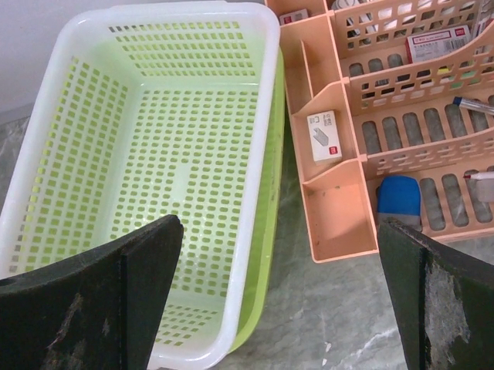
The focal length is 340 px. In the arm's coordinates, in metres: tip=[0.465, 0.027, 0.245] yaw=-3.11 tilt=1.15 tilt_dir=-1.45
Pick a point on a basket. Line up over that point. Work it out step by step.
Basket: pixel (143, 146)
Going straight down, the gripper lands at: (328, 256)
Offset right in the image: about -0.242 m
Offset up in the image: about 0.147 m
Image right, in the arm's axes = (cos(yaw), sin(yaw)) = (cos(-3.11), sin(-3.11)) = (-1.000, -0.032)
Image up, in the arm's axes = (-sin(yaw), cos(yaw)) = (0.032, -1.000)
Move = offset right * image right + offset up * image up = -0.242 * (-1.000, -0.032) + 0.147 * (0.032, -1.000) = (0.247, -0.139) m
Target = tip + move = (0.465, 0.027) + (0.247, -0.139) = (0.712, -0.112) m
Length of the move = sqrt(0.247^2 + (-0.139)^2) = 0.283 m
Lined up already (within 0.02 m)? 0.283 >= 0.02, so no
